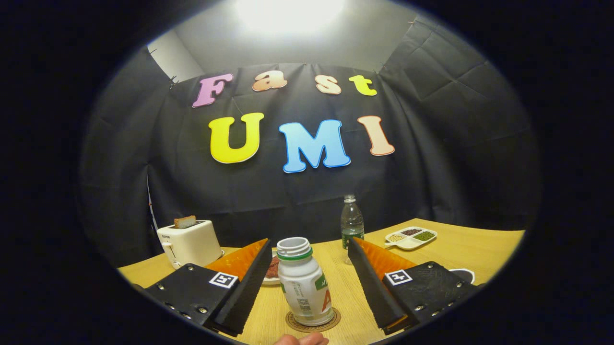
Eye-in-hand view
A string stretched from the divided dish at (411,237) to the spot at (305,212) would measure 45.5 centimeters.
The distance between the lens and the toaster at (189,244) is 27.1 centimeters.
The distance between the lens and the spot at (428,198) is 72.0 centimeters.
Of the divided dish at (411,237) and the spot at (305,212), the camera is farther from the spot at (305,212).
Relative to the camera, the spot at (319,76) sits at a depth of 86.7 centimeters.
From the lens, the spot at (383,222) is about 74.1 centimeters away.
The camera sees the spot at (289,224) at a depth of 66.8 centimeters.
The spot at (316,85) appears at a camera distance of 84.3 centimeters.
